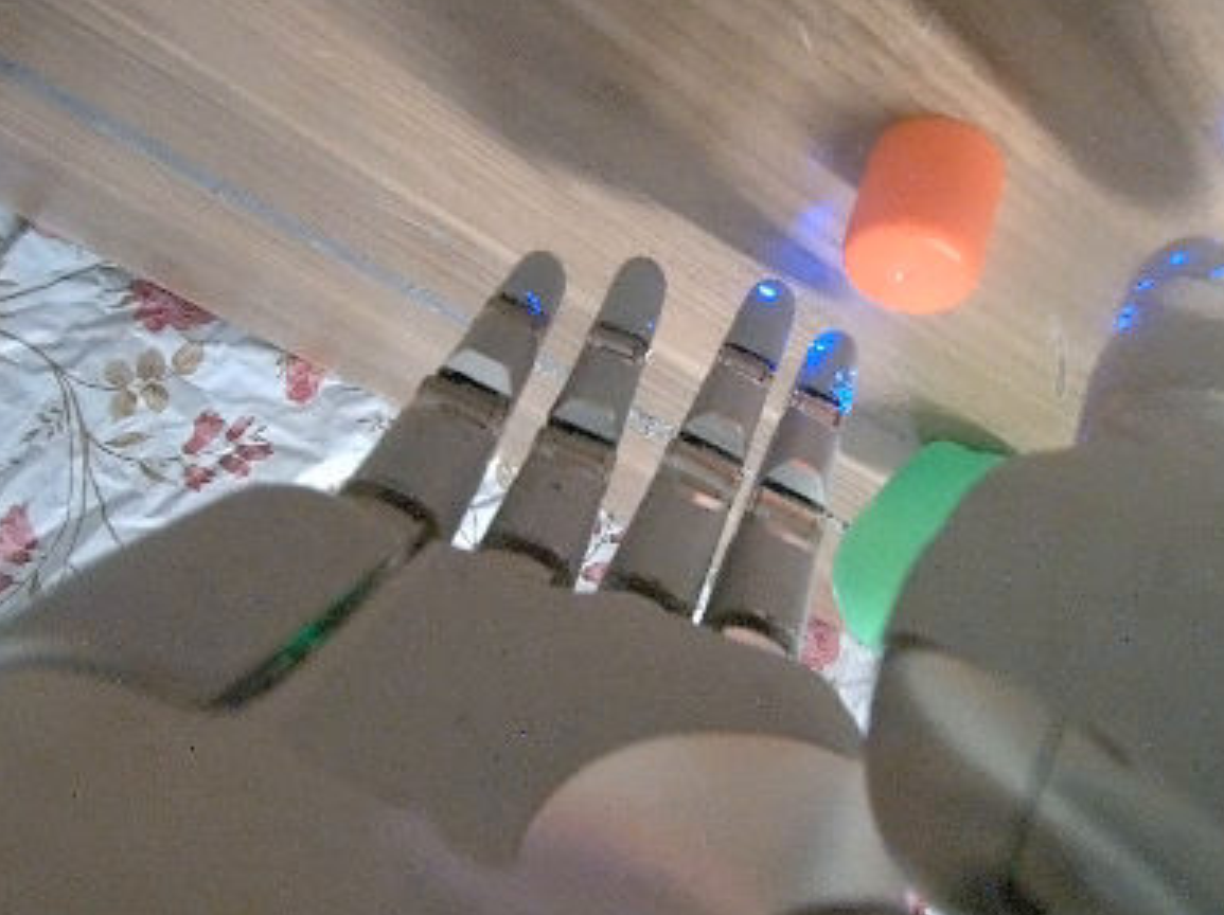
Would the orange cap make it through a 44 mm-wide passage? Yes.
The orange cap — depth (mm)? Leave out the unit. 129
